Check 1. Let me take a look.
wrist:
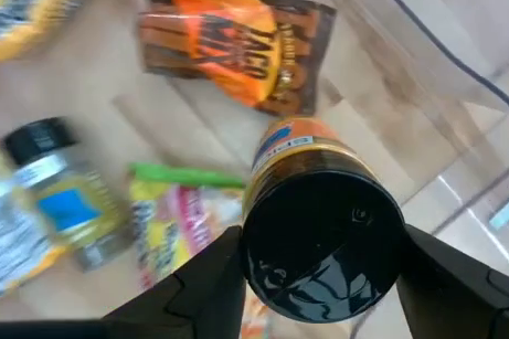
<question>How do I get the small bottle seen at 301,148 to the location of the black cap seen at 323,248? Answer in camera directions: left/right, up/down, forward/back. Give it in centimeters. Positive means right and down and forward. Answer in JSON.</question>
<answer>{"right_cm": 0.5, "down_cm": 2.8, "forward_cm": -1.9}</answer>
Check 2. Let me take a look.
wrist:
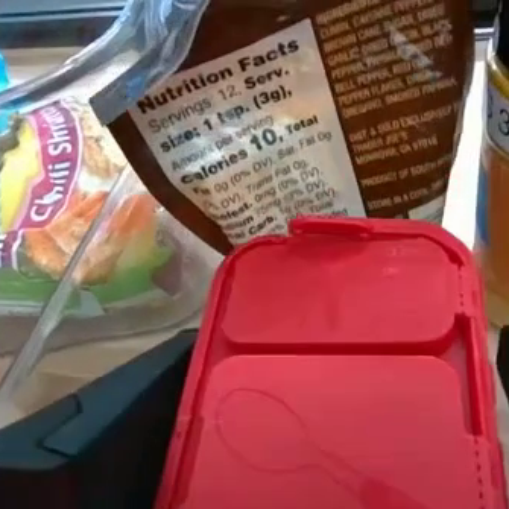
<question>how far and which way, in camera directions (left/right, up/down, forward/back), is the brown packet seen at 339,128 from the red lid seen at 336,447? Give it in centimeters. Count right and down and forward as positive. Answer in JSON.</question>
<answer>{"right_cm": 0.2, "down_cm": -5.3, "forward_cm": 3.6}</answer>
